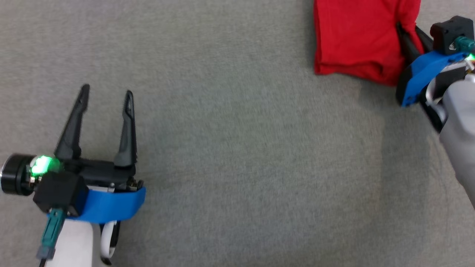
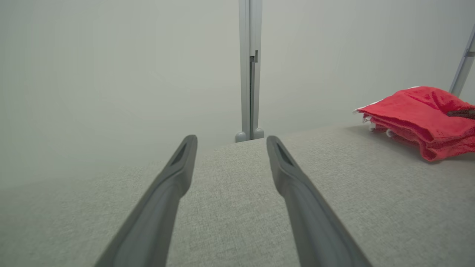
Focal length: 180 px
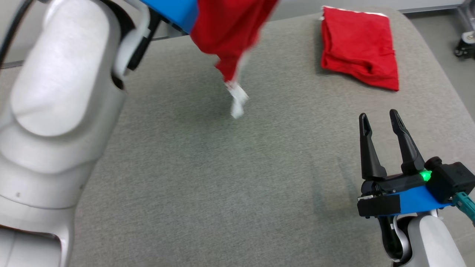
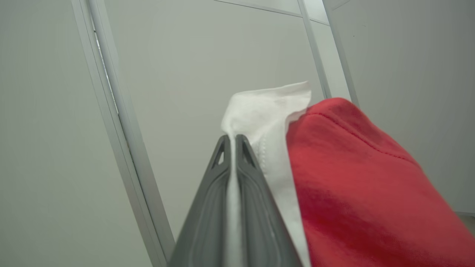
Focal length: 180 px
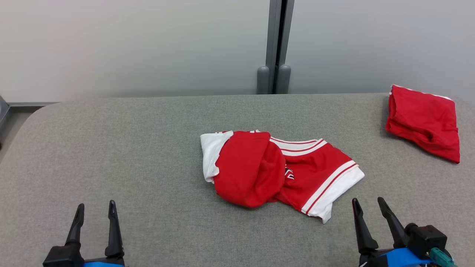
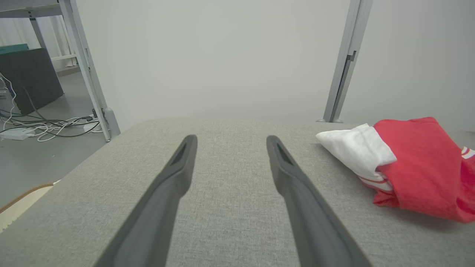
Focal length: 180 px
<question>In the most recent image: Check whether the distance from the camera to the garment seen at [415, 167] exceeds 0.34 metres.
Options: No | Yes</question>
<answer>No</answer>
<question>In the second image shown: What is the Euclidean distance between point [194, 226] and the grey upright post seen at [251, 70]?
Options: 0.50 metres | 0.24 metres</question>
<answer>0.50 metres</answer>
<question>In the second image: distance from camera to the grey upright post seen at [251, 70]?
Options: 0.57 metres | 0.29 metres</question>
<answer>0.57 metres</answer>
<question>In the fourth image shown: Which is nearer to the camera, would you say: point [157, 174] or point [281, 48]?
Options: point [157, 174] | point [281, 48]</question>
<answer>point [157, 174]</answer>
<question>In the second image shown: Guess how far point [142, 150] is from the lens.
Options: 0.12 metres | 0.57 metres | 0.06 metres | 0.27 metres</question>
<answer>0.57 metres</answer>
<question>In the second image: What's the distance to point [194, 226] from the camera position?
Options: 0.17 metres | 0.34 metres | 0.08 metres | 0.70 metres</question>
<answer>0.17 metres</answer>
